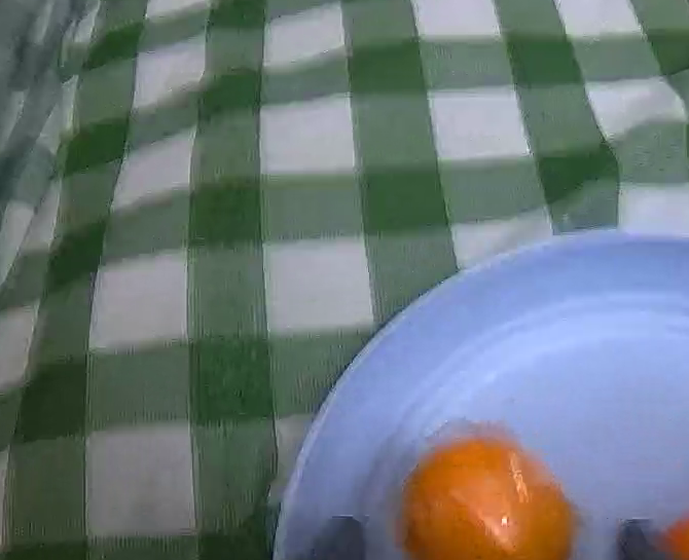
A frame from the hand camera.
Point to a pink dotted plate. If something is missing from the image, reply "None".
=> None
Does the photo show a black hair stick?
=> no
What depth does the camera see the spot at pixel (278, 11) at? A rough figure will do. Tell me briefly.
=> About 0.31 m.
